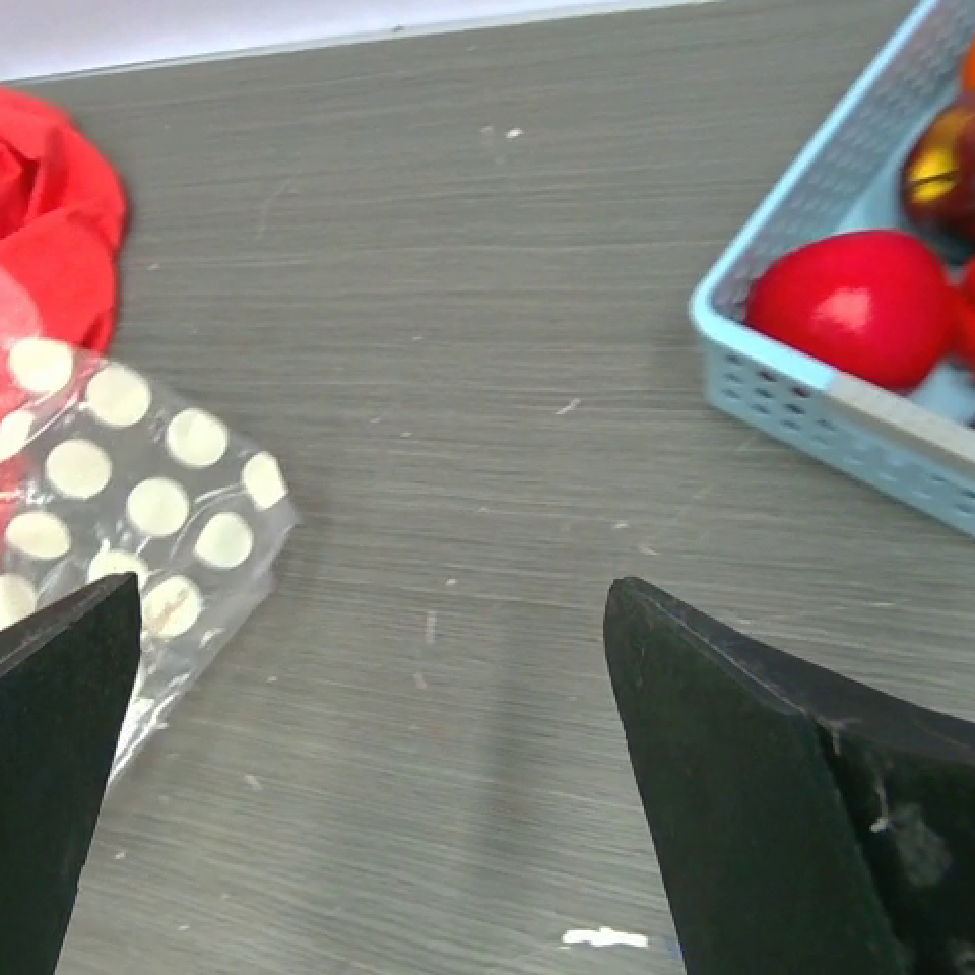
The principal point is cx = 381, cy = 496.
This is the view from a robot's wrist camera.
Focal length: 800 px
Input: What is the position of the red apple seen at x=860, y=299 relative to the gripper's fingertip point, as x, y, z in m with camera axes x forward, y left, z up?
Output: (0.170, -0.196, 0.098)
